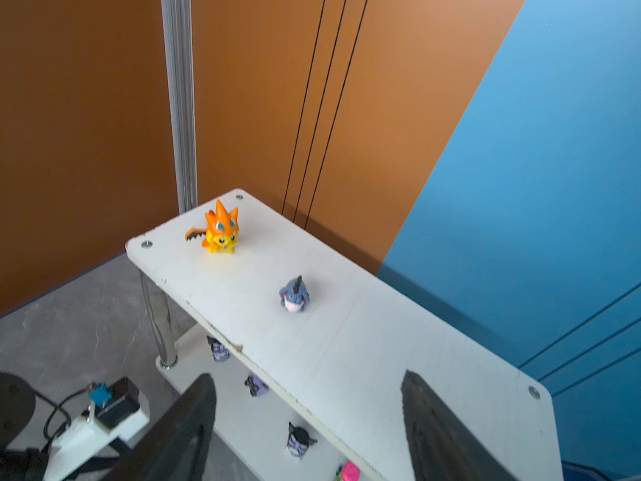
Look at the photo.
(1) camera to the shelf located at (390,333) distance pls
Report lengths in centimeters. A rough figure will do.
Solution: 33
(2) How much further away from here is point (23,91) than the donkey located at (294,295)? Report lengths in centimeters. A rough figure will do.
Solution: 14
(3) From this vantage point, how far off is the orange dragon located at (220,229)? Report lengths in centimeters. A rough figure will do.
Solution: 30
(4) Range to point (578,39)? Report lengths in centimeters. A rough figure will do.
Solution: 33
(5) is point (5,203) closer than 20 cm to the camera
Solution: No
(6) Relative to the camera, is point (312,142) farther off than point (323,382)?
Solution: Yes
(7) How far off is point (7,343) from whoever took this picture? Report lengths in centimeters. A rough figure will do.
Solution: 50
